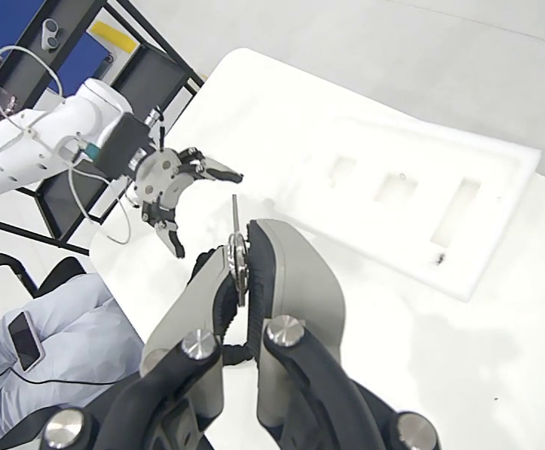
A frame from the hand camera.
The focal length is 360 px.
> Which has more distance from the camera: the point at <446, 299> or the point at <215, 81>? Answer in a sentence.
The point at <215, 81> lies farther out.
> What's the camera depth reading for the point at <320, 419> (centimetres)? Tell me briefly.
Around 6.8 cm.
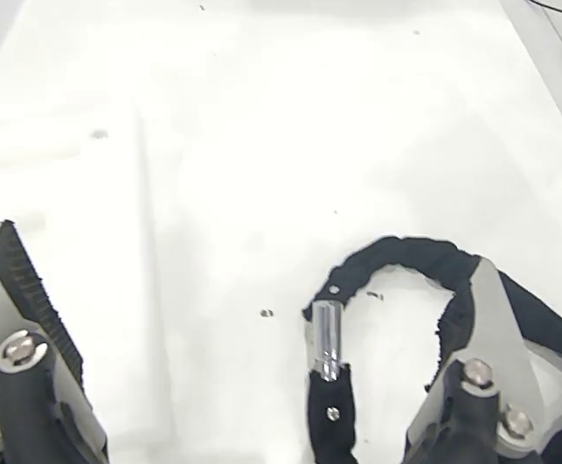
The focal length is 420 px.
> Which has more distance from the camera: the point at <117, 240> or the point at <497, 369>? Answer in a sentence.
The point at <117, 240> lies farther out.
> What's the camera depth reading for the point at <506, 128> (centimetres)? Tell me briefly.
Around 40.2 cm.
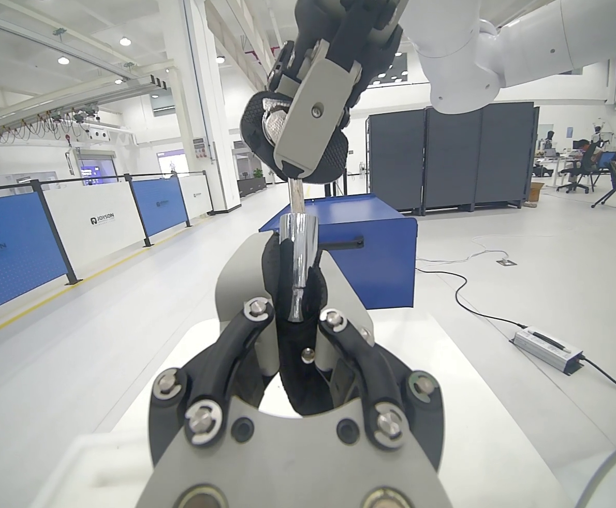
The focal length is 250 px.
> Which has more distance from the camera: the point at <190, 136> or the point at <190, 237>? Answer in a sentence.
The point at <190, 136> lies farther out.
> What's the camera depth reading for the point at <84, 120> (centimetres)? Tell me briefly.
Around 518.6 cm.
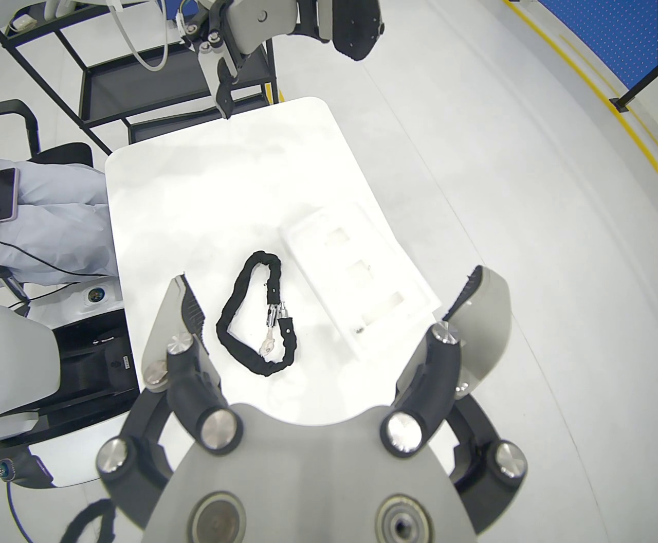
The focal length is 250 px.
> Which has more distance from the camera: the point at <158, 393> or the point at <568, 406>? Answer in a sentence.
The point at <568, 406> lies farther out.
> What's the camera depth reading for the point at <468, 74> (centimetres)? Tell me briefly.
Around 165.3 cm.
